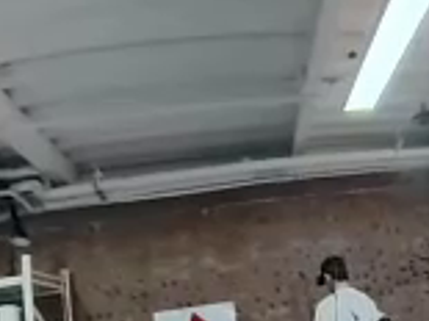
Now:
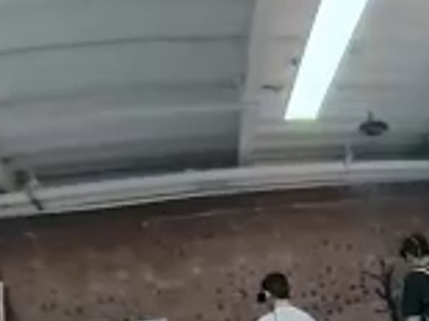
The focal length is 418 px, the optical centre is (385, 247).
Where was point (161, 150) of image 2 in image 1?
[218, 140]
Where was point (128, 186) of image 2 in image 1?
[190, 176]
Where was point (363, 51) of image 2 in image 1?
[417, 43]
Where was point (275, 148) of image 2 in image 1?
[329, 136]
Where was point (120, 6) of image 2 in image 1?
[189, 7]
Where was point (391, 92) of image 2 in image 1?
out of view
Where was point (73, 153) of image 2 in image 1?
[133, 145]
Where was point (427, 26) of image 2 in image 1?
out of view
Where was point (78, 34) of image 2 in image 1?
[147, 34]
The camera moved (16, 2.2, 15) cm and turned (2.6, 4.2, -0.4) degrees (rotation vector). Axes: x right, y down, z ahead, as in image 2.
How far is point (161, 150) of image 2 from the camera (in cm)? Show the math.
Same point in image 1: (218, 140)
Lens distortion: too large to triangulate
Depth by eye ~ 301.5 cm
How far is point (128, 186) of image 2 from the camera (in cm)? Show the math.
Same point in image 1: (190, 176)
Lens distortion: too large to triangulate
Depth by eye ~ 263.7 cm
